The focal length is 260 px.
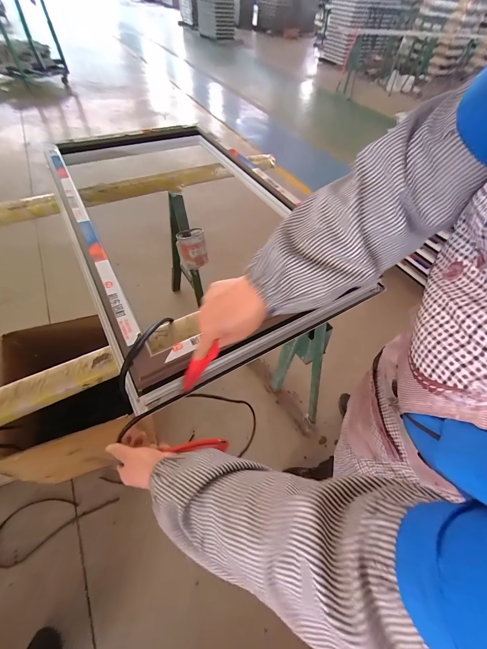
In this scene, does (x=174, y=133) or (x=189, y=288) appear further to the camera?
(x=189, y=288)

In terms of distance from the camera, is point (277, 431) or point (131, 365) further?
point (277, 431)

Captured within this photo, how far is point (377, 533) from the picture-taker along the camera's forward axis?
171 millimetres

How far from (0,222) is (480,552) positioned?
1.10 metres

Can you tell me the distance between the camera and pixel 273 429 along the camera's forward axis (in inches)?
49.43

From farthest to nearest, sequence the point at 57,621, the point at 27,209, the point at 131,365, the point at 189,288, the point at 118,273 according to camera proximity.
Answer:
the point at 189,288
the point at 118,273
the point at 57,621
the point at 27,209
the point at 131,365

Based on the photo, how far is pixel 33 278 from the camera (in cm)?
187.1

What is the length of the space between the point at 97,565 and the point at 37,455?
1.668 feet

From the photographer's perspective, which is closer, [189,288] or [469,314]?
[469,314]

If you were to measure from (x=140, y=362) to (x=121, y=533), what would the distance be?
0.99 meters

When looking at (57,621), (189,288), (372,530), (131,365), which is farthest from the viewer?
(189,288)

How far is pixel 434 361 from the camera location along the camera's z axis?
19.4cm

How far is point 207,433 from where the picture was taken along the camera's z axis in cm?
123.1

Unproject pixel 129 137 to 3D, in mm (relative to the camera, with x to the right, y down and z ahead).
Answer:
(-403, -666, 910)

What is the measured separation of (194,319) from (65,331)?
76.1 cm

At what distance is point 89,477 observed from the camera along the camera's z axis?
1064 millimetres

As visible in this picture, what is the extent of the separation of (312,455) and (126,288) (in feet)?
4.45

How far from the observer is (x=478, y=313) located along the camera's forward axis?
17.6 cm

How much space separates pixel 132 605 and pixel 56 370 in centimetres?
105.6

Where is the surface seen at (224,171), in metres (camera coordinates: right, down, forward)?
(-0.073, -0.596, 0.995)

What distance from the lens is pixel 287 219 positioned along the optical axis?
30.3 centimetres

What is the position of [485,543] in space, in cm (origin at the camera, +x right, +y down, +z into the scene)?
(12.2, 11.0, 12.9)

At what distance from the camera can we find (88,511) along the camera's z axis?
1009 millimetres
